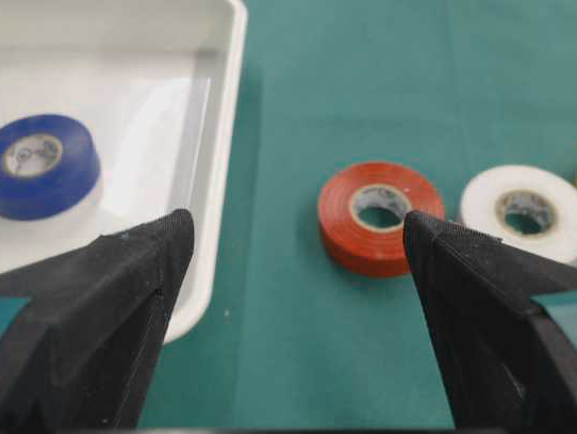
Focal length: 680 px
**Depth estimate for the red roll, please. Use cm. Round it.**
roughly 42cm

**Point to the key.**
no key visible

**Distance of pixel (x=268, y=49) from the lens? Use cm. Round it.**
roughly 53cm

